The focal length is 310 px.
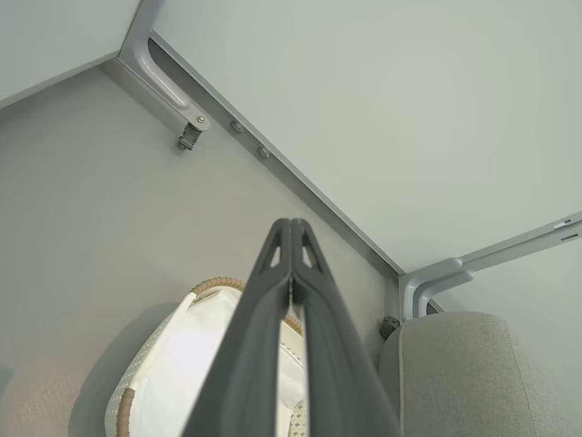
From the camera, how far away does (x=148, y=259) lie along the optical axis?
50.6 centimetres

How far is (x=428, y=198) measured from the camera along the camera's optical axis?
0.747 metres

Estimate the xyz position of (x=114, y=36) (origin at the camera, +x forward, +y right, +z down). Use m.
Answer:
(0.483, -0.292, -0.302)

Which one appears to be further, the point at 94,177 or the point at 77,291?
the point at 94,177

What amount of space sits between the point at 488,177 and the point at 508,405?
0.440 metres

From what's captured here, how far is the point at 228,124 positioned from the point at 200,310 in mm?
529

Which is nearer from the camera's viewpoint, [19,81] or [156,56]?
[19,81]

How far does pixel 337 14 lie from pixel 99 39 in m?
0.401

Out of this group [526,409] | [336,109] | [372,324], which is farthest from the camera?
[372,324]

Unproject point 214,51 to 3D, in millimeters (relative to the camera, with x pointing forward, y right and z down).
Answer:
(627, -159, -352)

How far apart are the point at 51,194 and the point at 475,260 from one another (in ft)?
3.187

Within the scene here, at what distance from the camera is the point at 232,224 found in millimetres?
659

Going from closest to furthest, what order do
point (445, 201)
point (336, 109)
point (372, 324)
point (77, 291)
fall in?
point (77, 291) → point (336, 109) → point (445, 201) → point (372, 324)

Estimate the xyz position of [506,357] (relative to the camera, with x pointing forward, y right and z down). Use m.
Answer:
(0.552, 0.387, 0.249)

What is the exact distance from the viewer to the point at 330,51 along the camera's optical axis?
1.898 ft

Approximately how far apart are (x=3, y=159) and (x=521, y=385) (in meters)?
0.890

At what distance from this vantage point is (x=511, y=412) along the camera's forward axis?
487 millimetres

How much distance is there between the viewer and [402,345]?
68.8 cm

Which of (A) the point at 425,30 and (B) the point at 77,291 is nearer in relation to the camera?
(B) the point at 77,291

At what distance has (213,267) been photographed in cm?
58.5

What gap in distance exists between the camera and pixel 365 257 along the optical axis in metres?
0.976

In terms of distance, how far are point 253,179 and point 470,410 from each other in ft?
2.061

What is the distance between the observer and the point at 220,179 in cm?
69.0
